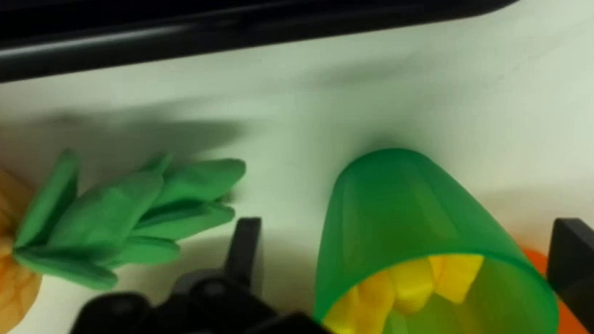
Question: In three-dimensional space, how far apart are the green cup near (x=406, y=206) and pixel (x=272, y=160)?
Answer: about 6.9 centimetres

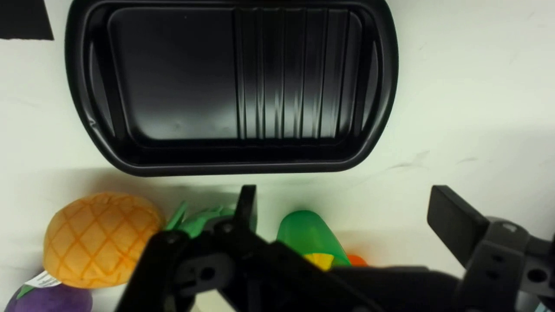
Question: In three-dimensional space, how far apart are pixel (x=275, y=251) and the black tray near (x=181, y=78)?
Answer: about 22.2 centimetres

